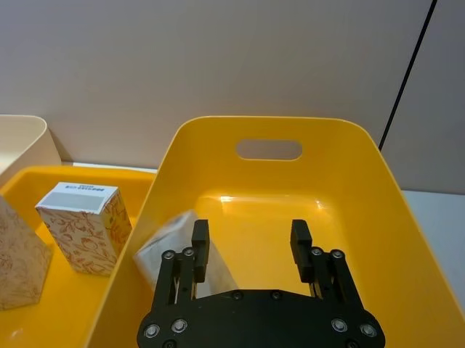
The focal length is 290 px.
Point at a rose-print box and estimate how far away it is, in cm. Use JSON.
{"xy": [86, 219], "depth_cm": 24.6}
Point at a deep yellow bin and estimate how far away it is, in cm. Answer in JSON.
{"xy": [339, 186], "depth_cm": 34.6}
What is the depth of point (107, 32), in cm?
31.8
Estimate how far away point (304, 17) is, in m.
0.277
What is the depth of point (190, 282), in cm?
13.6
